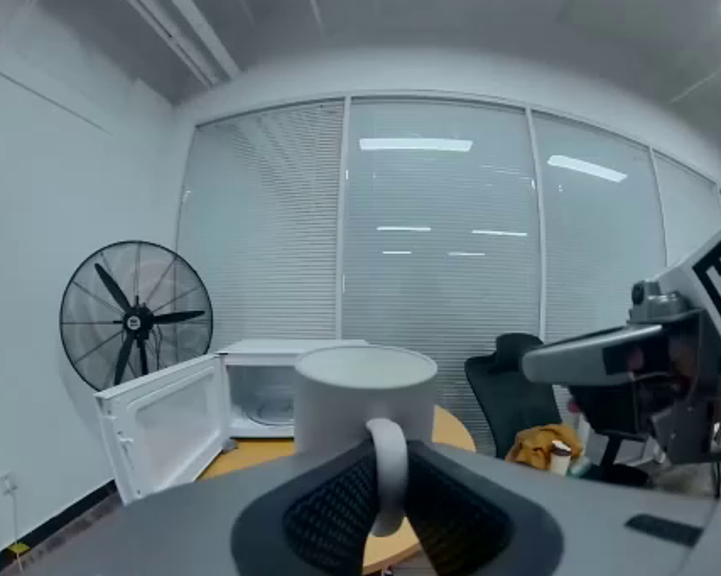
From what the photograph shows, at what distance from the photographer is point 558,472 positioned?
0.65m

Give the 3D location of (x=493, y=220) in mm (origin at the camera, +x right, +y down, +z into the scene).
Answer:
(701, -376, 1247)

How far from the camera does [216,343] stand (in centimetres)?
138.9

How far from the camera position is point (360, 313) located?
129.9 cm

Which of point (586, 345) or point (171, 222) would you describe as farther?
point (171, 222)

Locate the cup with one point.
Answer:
(362, 402)

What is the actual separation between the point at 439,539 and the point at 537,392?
4.224ft

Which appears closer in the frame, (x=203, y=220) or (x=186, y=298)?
(x=186, y=298)

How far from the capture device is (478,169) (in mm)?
1280

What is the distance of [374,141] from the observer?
4.491 feet

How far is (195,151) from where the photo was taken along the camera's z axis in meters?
1.53

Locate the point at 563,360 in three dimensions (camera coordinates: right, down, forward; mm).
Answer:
(141, 48, 141)

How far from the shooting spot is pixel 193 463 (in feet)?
1.39

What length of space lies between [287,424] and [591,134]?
2325 mm

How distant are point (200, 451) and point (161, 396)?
0.640 feet

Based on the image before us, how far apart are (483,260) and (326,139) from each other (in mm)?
1116

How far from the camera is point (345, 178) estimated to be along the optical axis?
53.82 inches
